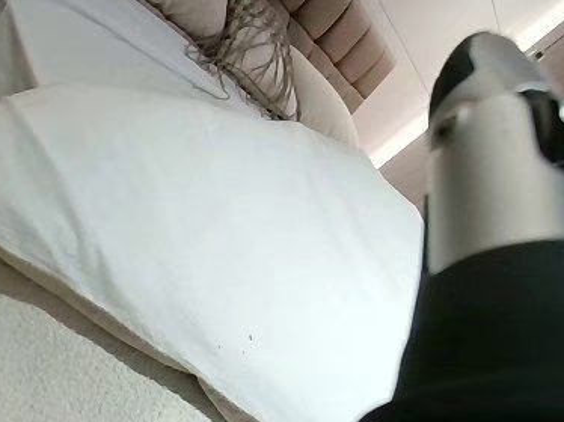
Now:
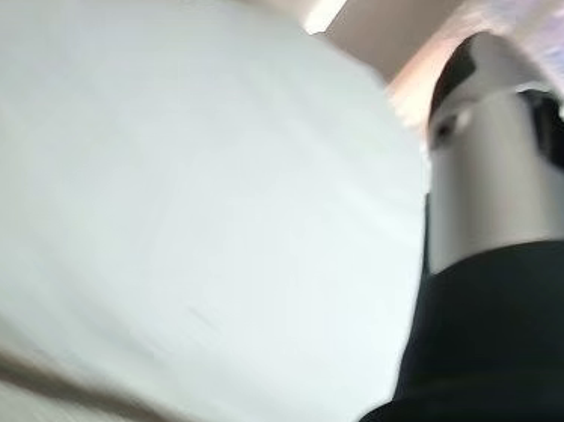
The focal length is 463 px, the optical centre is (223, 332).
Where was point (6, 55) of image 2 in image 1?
[163, 142]
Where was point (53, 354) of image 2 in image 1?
[152, 333]
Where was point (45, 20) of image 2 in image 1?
[191, 125]
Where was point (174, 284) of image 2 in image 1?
[238, 311]
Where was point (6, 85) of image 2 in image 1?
[160, 161]
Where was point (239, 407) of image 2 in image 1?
[264, 404]
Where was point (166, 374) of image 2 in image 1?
[221, 367]
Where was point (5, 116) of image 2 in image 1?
[155, 181]
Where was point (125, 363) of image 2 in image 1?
[196, 352]
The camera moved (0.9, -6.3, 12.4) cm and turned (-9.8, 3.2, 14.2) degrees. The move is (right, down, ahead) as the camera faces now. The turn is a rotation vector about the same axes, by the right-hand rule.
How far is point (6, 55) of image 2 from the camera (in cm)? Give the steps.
In image 1: (163, 142)
Lens distortion: small
Corrected for the turn = (163, 142) rotated by (9.8, -3.2, -14.2) degrees = (70, 66)
Shift in x = 70 − 6 = 64 px
Pixels from centre = 70 − 223 = -153 px
Depth = (focal length × move right − pixels from centre × move ahead) ÷ shift = (463 × 0.9 − (-153) × 12.4) ÷ 64 = (416.7 − (-1897.2)) ÷ 64 = 2313.9 ÷ 64 = 36.2 cm
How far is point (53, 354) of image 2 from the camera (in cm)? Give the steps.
In image 1: (152, 333)
Lens distortion: small
Corrected for the turn = (152, 333) rotated by (9.8, -3.2, -14.2) degrees = (117, 275)
Shift in y = 275 − 354 = -79 px
Pixels from centre = 275 − 332 = -57 px
Depth = (focal length × move down − pixels from centre × move ahead) ÷ shift = (463 × (-6.3) − (-57) × 12.4) ÷ (-79) = (-2916.9 − (-706.8)) ÷ (-79) = -2210.1 ÷ (-79) = 28.0 cm
